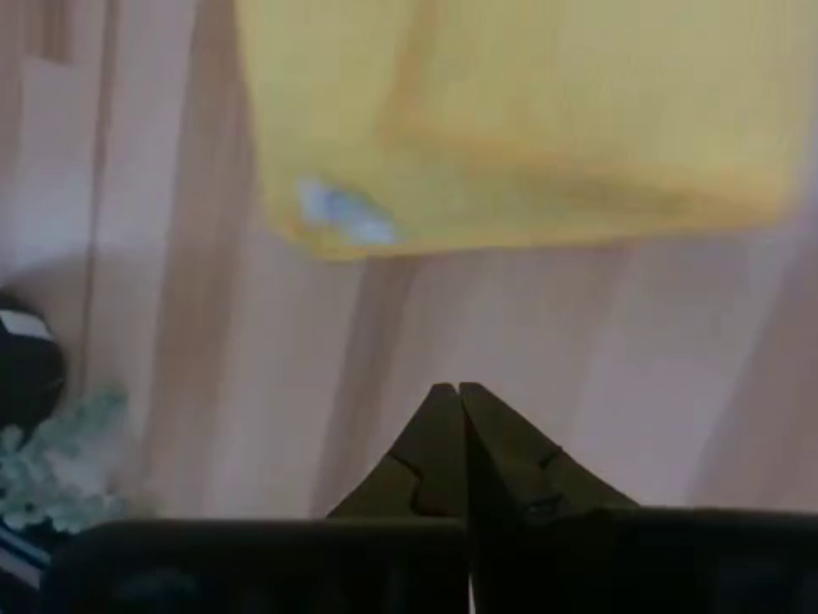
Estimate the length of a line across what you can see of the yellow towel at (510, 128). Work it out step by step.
True span ≈ 18.1 cm
Edge pixels: (254, 128), (810, 128)
Span in the image = 810 - 254 = 556 px
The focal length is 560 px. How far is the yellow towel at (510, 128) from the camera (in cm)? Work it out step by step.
Distance from the camera = focal length · true span / span in the image = 560 · 18.1 / 556 = 18.2 cm
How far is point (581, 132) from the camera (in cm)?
17.5
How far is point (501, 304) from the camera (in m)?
0.194
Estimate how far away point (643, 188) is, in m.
0.172
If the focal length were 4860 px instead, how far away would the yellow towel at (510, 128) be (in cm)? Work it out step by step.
Distance from the camera = focal length · true span / span in the image = 4860 · 18.1 / 556 = 158.2 cm
